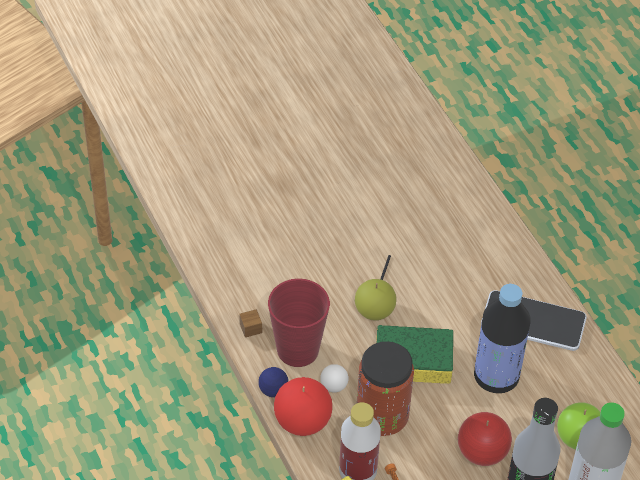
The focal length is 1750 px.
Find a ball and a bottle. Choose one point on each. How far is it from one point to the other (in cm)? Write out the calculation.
Ball: at (334, 378), depth ~ 246.5 cm
Bottle: at (502, 341), depth ~ 240.1 cm
Gap across the image ~ 23.6 cm
Depth gap = 246.5 - 240.1 = 6.4 cm
Straight-line distance = sqrt(gap across the image**2 + depth gap**2) = sqrt(23.6**2 + 6.4**2) = 24.5 cm
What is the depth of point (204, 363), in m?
3.324
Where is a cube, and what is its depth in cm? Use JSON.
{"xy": [250, 323], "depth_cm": 253.4}
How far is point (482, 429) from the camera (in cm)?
237.9
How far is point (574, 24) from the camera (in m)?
3.923
